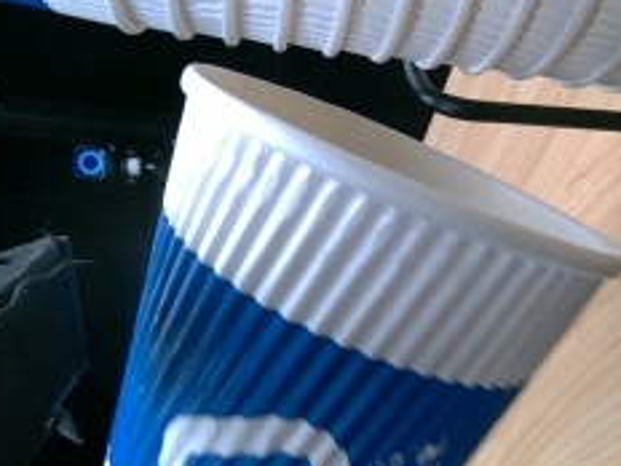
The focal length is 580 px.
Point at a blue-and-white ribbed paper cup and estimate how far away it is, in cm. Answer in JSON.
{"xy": [370, 285], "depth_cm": 6.0}
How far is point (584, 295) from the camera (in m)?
0.07
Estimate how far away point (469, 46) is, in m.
0.17
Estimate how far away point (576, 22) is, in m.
0.15
